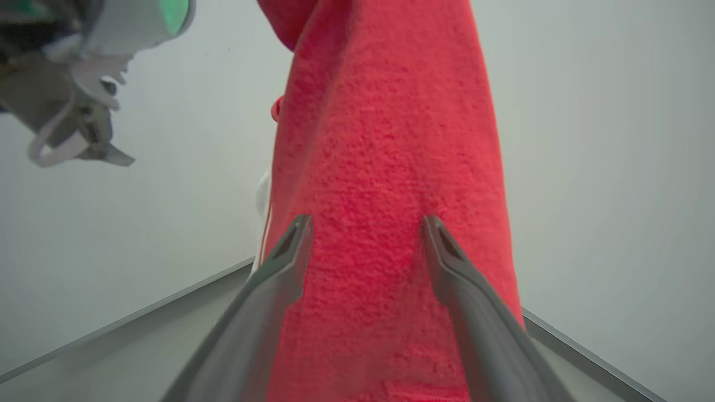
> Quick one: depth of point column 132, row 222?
roughly 43.6 centimetres
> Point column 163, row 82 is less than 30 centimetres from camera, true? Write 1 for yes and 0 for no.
0
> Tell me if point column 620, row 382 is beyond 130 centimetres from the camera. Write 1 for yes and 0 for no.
0
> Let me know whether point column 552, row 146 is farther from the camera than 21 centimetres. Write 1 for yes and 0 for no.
1
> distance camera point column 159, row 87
roughly 39.2 centimetres
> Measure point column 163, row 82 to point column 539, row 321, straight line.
roughly 84.1 centimetres
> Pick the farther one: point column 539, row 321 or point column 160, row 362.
point column 539, row 321
